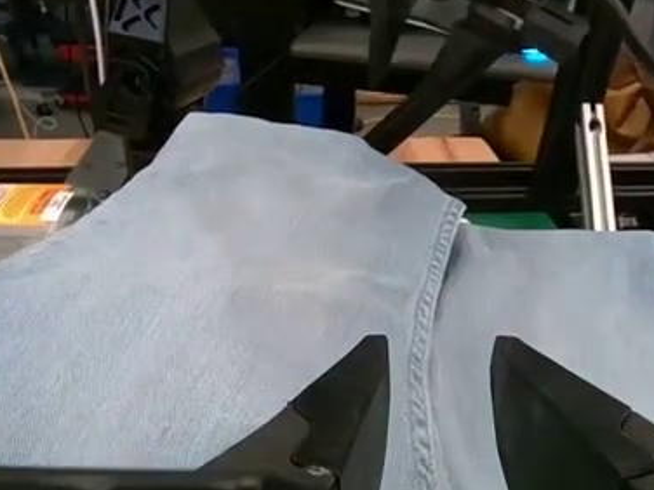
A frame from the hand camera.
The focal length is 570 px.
**depth of the point at column 306, row 75
Round it.**
31 in.

**How far is the point at column 597, row 0 away from the point at column 562, row 160? Round it.**
5 in.

**If you measured straight from the point at column 306, row 75 to the point at column 275, row 463 with a ruler, what would you get? Round it.**
31 in.

**Please tell me the depth of the point at column 635, row 365 as seen from the camera. Round it.**
12 in.

**Guess how far the point at column 562, row 160 is from the lens. Round it.**
20 in.

**Is the point at column 597, row 0 further back in the scene than the point at column 54, row 127?**
No.

**Is the point at column 275, row 463 at a shallower depth than the point at column 489, row 287?**
Yes.

